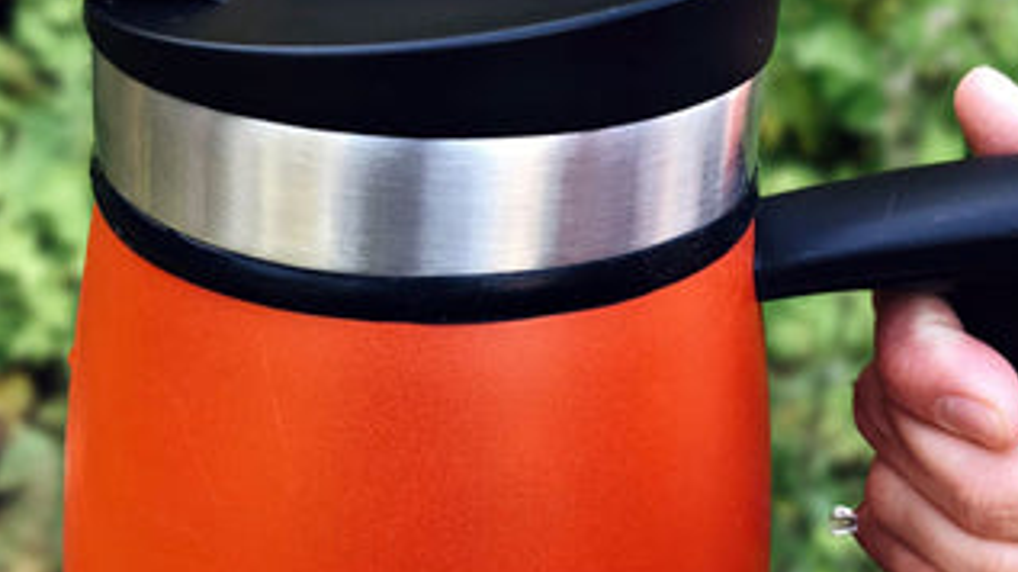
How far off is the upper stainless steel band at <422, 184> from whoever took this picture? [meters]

0.448 meters or so.

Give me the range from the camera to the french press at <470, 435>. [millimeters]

I'd say 461 millimeters.

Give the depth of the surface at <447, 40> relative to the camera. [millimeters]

Maybe 432 millimeters.

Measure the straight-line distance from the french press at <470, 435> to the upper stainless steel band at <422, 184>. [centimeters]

I get 4.6 centimeters.

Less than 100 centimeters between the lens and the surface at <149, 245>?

yes

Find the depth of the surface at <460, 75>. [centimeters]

43.6 centimeters from the camera.

